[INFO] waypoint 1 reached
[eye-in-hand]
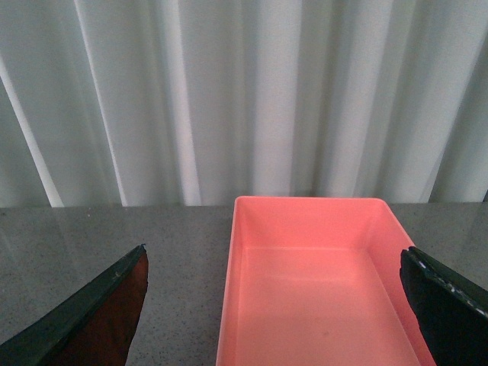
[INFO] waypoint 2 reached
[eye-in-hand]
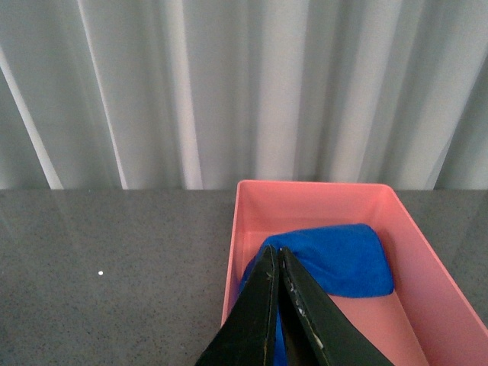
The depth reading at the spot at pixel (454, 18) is 0.484 m.
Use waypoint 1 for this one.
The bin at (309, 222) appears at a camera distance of 0.525 m.
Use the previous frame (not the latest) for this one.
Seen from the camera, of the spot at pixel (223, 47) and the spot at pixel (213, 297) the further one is the spot at pixel (223, 47).
